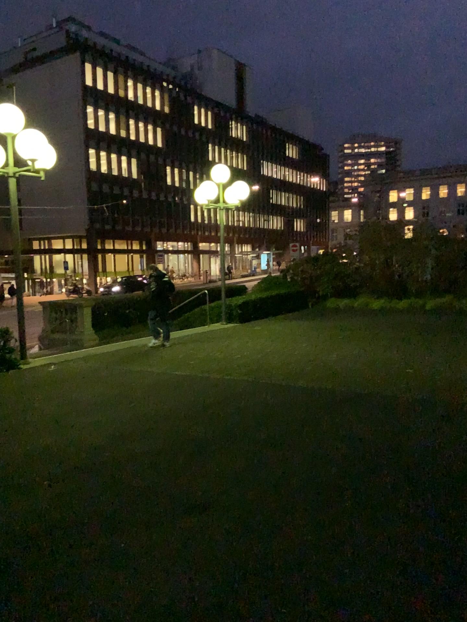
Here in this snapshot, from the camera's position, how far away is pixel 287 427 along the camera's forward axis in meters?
4.90

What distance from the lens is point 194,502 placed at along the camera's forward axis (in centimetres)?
345

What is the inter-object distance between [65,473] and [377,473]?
7.80 ft

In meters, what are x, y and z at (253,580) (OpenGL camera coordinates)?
(0.10, -1.39, -2.59)

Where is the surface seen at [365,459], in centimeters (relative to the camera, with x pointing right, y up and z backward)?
(106, -124, -412)

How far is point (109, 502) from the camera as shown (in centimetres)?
348

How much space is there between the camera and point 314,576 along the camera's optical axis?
2.62m

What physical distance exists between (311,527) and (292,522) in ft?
0.41

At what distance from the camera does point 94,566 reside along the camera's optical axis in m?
2.76

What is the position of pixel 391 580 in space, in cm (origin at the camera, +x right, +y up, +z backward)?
(79, -137, -256)

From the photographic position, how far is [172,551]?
2.87 metres

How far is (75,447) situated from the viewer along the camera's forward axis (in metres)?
4.59

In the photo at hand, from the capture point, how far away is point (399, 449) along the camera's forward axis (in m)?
4.30

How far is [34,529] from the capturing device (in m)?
3.15
